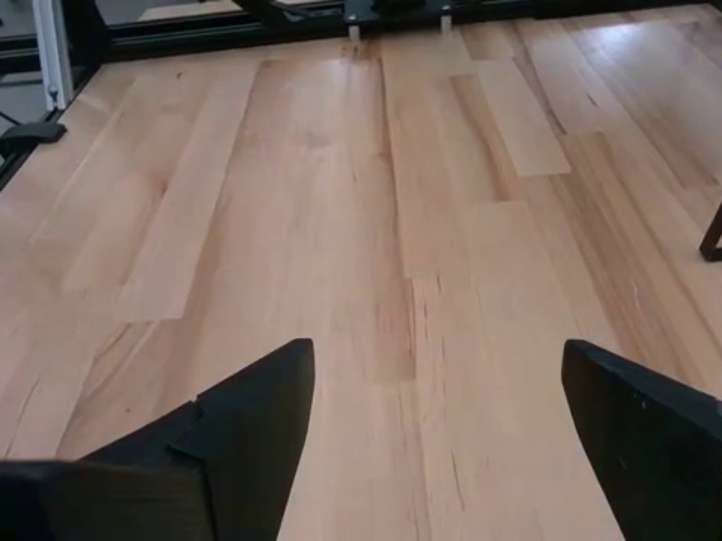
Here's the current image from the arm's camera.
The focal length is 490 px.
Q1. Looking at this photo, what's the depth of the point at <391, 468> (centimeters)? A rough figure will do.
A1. Around 23 centimeters.

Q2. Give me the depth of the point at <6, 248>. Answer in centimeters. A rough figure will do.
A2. That's 38 centimeters.

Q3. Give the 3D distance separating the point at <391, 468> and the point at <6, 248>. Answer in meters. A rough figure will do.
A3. I'd say 0.33 meters.

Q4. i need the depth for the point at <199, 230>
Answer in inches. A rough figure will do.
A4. 14 inches, roughly.

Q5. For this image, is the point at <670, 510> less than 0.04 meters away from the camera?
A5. No.

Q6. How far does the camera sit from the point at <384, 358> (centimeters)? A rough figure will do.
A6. 27 centimeters.

